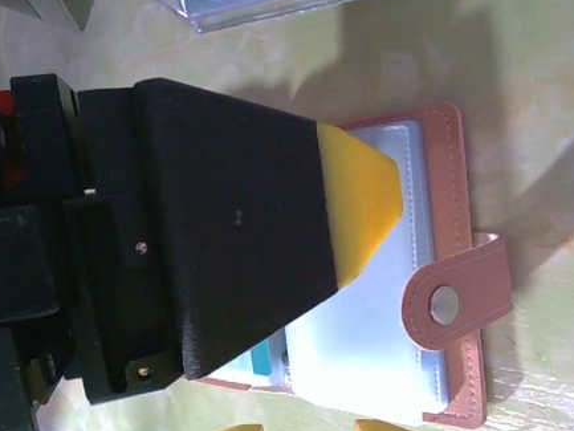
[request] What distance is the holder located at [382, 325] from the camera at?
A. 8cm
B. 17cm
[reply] B. 17cm
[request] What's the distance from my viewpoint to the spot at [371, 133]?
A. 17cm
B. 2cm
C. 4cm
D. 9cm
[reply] A. 17cm
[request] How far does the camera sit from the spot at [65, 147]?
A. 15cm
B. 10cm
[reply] B. 10cm
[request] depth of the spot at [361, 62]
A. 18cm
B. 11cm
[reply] A. 18cm
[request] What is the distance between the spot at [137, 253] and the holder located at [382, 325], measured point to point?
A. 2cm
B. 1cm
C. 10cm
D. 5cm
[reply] C. 10cm
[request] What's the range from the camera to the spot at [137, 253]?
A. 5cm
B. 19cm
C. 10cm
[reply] C. 10cm
